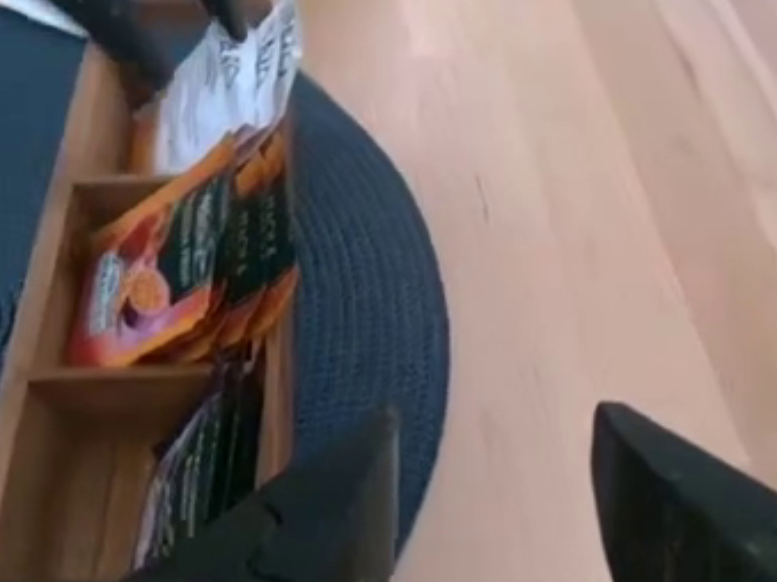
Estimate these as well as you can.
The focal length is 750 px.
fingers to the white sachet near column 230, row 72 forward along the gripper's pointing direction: 19.0 cm
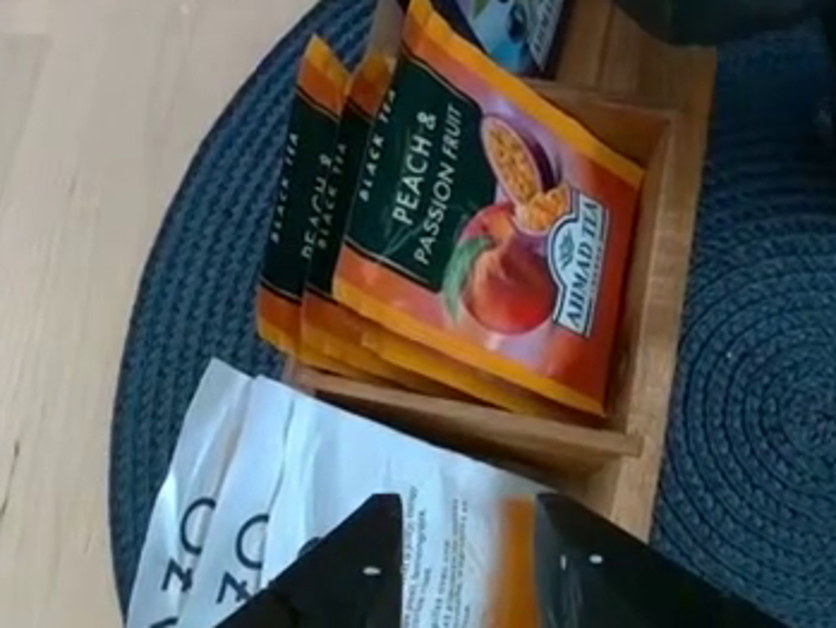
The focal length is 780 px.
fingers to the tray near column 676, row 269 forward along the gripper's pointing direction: 6.5 cm
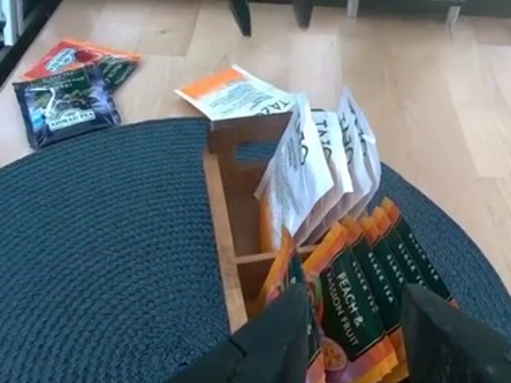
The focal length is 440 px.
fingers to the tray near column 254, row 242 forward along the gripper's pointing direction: 12.6 cm
